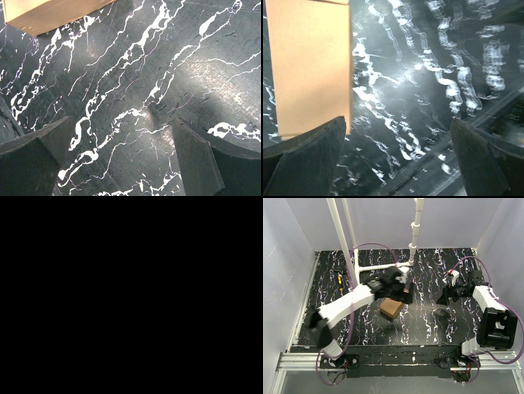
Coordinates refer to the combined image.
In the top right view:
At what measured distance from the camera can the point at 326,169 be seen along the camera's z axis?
11.1 cm

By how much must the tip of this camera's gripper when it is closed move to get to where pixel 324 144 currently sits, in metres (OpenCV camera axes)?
(-0.046, 0.009, -0.040)

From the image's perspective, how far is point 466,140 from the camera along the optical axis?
11.0 cm

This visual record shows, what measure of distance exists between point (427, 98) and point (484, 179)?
25.9 cm

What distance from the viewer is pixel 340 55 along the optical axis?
236 mm

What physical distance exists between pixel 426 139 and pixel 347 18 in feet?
0.863

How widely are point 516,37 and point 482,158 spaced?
0.395m

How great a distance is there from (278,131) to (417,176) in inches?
10.96

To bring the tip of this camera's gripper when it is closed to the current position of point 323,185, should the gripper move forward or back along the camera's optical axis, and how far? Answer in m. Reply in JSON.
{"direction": "back", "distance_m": 0.042}

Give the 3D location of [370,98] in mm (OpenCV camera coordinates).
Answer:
(-40, 0, 311)

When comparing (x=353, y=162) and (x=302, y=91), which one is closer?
(x=302, y=91)

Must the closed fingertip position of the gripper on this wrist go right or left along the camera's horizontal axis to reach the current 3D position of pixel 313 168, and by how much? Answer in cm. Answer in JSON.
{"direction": "left", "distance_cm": 4.6}

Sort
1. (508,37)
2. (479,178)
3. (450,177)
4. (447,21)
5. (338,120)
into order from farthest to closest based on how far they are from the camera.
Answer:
1. (450,177)
2. (508,37)
3. (447,21)
4. (338,120)
5. (479,178)

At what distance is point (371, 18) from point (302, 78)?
0.143 m

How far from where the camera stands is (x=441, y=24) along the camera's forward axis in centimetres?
31.9

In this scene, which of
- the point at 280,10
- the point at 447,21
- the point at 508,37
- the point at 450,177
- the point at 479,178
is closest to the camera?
the point at 479,178

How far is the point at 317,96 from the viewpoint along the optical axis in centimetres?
23.8

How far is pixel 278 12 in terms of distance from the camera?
0.682ft

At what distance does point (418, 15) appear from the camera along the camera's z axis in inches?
11.96

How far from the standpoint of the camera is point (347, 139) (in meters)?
0.315

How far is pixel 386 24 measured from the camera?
0.293m

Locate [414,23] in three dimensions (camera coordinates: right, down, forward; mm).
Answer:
(38, -130, 305)

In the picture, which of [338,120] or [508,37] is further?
[508,37]

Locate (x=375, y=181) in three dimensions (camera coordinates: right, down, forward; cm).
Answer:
(-3.6, 16.6, 34.9)

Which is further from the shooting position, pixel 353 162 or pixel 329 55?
pixel 353 162

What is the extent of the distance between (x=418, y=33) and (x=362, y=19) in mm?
98

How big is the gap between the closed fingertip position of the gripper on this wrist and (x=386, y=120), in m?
0.182
